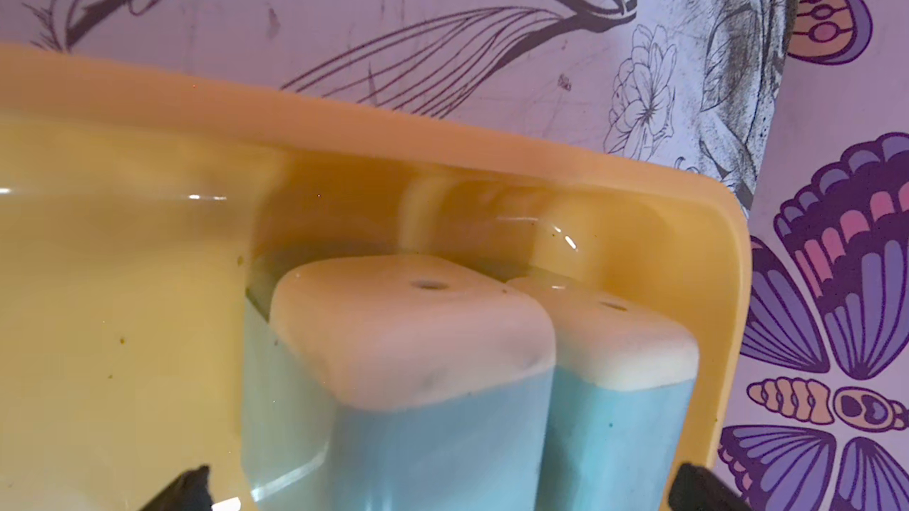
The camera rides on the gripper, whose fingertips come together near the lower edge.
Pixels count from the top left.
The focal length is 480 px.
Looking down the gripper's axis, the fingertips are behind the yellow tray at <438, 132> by 26 millimetres.
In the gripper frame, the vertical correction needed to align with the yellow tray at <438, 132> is 62 millimetres up.
